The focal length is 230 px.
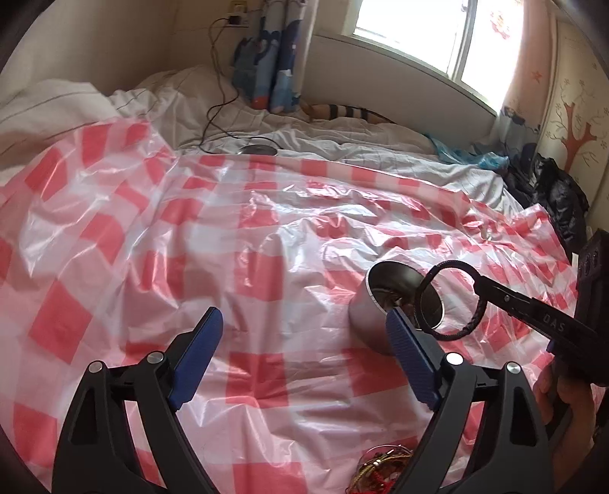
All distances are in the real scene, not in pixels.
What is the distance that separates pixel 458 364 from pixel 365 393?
0.472 ft

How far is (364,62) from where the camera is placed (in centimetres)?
76.7

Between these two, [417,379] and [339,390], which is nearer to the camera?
[417,379]

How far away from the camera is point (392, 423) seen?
15.7cm

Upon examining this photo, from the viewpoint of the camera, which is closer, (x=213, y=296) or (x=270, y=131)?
(x=213, y=296)

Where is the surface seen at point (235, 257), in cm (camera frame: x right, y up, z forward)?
(-7.2, -1.1, 24.5)

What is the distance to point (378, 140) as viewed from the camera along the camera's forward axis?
0.767 meters

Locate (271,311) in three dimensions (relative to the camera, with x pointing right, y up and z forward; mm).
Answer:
(-31, -63, 226)

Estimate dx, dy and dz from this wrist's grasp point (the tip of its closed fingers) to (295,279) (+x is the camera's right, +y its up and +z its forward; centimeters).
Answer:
(-0.8, 0.0, 12.7)

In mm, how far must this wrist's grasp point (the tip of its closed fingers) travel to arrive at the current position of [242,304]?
102

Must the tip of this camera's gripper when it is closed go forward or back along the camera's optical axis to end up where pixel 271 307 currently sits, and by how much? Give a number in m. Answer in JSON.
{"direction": "forward", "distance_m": 0.098}

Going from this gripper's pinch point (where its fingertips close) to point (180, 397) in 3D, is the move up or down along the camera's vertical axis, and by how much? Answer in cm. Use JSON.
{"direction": "down", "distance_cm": 1.9}

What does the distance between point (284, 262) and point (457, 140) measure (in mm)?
1304

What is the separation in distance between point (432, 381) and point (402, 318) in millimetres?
39

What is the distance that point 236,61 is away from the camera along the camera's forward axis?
0.691m

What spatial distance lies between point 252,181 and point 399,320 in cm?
38.3

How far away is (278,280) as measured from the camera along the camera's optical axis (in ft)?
0.815

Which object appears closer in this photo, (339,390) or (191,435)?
(191,435)

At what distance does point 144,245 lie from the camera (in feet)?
0.768

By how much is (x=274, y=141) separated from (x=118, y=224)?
0.506 m

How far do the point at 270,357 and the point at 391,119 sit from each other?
3.677 feet

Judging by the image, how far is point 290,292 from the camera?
0.245 metres

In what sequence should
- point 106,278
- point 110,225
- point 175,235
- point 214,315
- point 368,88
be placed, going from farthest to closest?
point 368,88
point 175,235
point 110,225
point 106,278
point 214,315

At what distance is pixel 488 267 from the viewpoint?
13.54 inches

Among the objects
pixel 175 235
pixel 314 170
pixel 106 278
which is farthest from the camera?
pixel 314 170

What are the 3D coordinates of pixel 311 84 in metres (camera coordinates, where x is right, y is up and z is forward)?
(0.039, 0.693, 0.819)

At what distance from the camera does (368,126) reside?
822 mm
